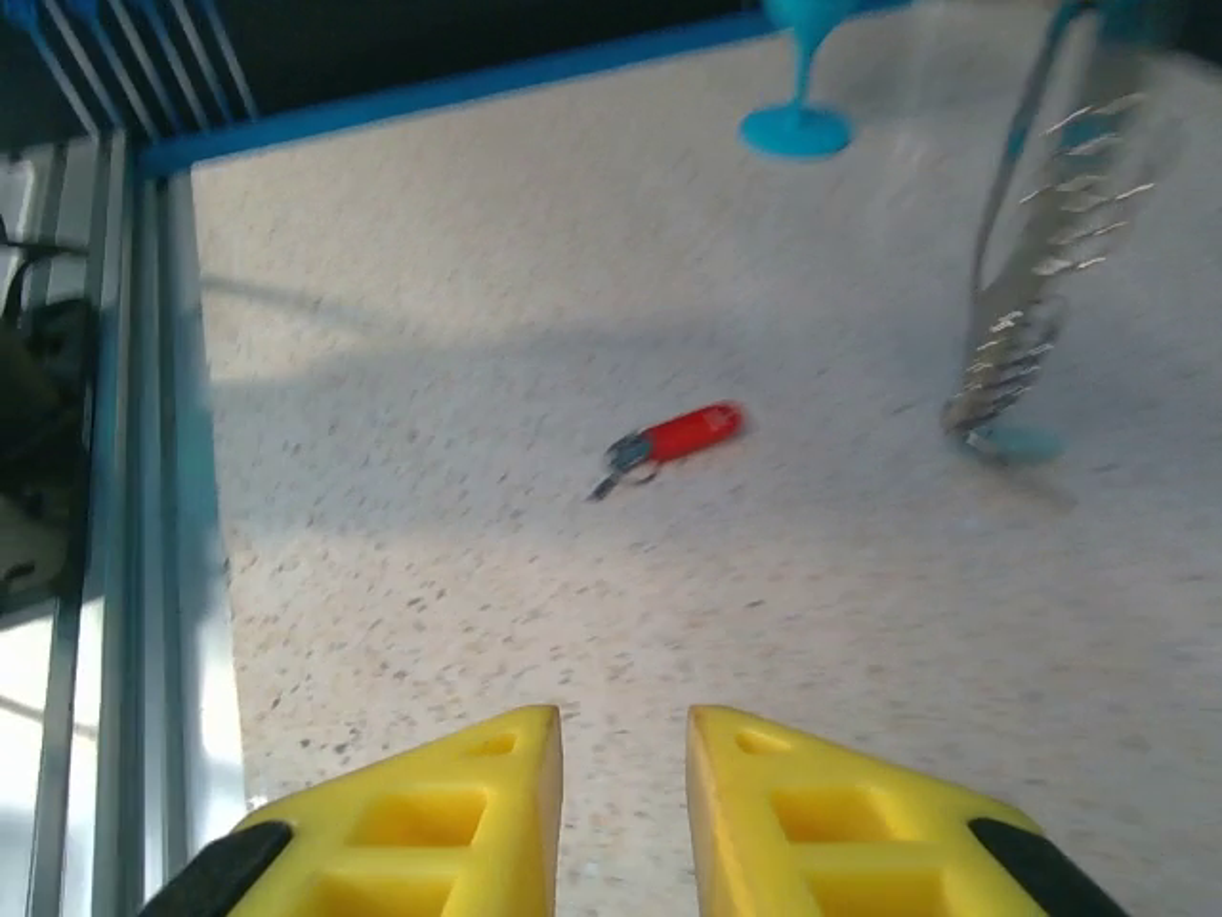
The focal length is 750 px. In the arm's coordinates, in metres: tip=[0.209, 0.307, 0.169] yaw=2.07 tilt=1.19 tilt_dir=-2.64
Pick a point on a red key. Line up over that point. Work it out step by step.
Red key: at (678, 436)
Spot straight below the gripper: below the picture
Gap right in the picture ≈ 0.023 m
Gap up in the picture ≈ 0.190 m
Picture right, in the arm's axes = (cos(yaw), sin(yaw)) = (cos(2.07), sin(2.07)) = (-0.479, 0.878)
Picture up, in the arm's axes = (-sin(yaw), cos(yaw)) = (-0.878, -0.479)
Move = gap right × picture right + gap up × picture up = 0.023 × (-0.479, 0.878) + 0.190 × (-0.878, -0.479) = (-0.178, -0.071) m
New position = tip + move = (0.209, 0.307) + (-0.178, -0.071) = (0.031, 0.236) m
Length of the move = √((-0.178)² + (-0.071)²) = 0.192 m
Lined up already (within 0.02 m)? 0.192 ≥ 0.02, so no
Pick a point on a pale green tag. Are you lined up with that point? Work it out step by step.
Pale green tag: at (1012, 440)
Spot straight below the gripper: below the picture
Gap right in the picture ≈ 0.169 m
Gap up in the picture ≈ 0.188 m
Picture right, in the arm's axes = (cos(yaw), sin(yaw)) = (cos(2.07), sin(2.07)) = (-0.479, 0.878)
Picture up, in the arm's axes = (-sin(yaw), cos(yaw)) = (-0.878, -0.479)
Move = gap right × picture right + gap up × picture up = 0.169 × (-0.479, 0.878) + 0.188 × (-0.878, -0.479) = (-0.246, 0.058) m
New position = tip + move = (0.209, 0.307) + (-0.246, 0.058) = (-0.037, 0.365) m
Length of the move = √((-0.246)² + 0.058²) = 0.253 m
Lined up (within 0.02 m)? 0.253 ≥ 0.02, so no
